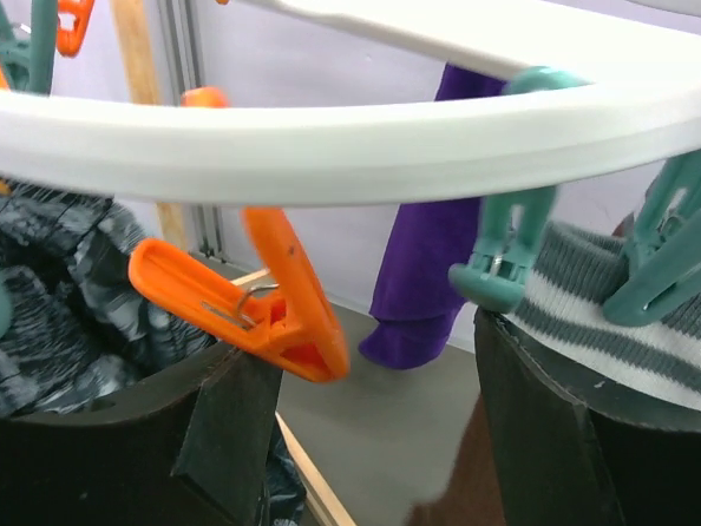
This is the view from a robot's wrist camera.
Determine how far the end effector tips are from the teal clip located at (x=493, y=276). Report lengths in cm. Roughly 4.8 centimeters
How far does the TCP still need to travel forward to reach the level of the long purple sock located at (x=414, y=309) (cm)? Roughly 15.5 centimeters
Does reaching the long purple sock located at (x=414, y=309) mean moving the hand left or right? Right
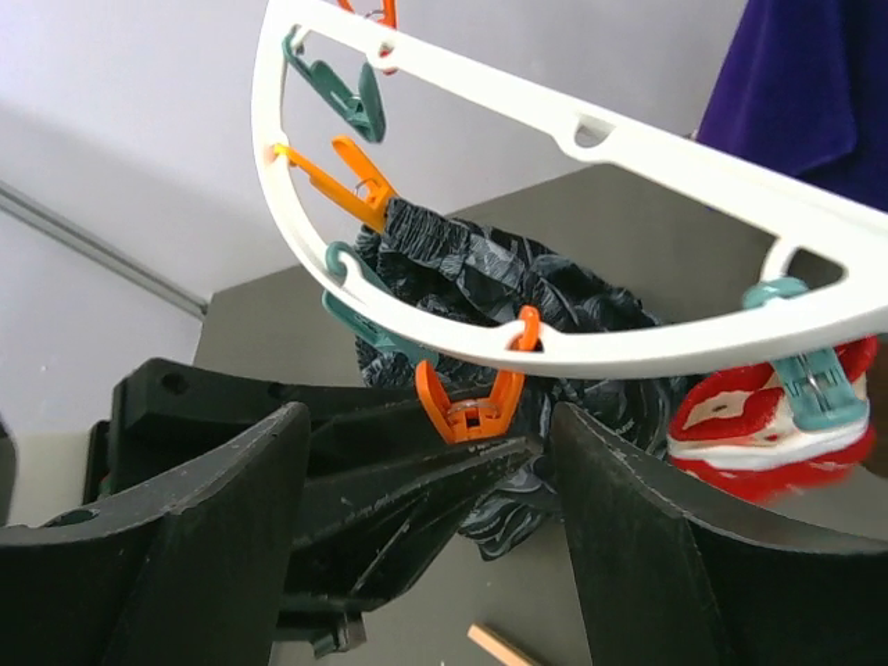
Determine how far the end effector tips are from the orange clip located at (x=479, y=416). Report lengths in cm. Roughly 4.4 centimeters
